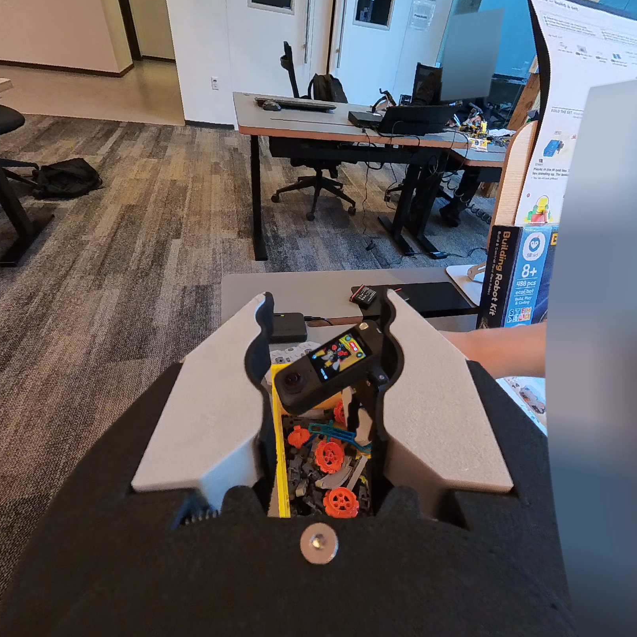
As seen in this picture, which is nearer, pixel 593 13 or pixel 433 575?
pixel 433 575

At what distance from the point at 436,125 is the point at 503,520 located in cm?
195.9

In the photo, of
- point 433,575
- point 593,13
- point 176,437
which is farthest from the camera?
point 593,13

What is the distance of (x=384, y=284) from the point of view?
0.718 metres

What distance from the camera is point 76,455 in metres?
1.065

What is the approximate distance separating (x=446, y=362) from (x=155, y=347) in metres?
1.536

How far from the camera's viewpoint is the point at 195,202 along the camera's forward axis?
2491 mm

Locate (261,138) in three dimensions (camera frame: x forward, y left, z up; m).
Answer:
(3.880, 0.667, 2.167)

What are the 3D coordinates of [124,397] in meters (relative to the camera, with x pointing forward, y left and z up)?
(1.236, 0.733, -0.300)

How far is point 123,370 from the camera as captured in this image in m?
1.324

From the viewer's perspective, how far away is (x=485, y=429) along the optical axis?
0.071m

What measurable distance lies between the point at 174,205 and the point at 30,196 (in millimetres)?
920

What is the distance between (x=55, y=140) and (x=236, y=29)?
2.154 m

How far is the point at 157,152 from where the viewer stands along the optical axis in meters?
3.179

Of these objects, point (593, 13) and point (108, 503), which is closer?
point (108, 503)

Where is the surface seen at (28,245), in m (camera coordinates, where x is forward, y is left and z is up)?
(1.832, 1.603, 0.406)

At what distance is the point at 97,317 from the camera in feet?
4.995

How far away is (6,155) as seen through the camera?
106.75 inches

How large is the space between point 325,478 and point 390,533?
0.363 metres

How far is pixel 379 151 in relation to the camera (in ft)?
5.452

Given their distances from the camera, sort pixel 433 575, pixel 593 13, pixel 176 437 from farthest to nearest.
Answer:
pixel 593 13, pixel 176 437, pixel 433 575

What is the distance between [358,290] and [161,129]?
163.38 inches
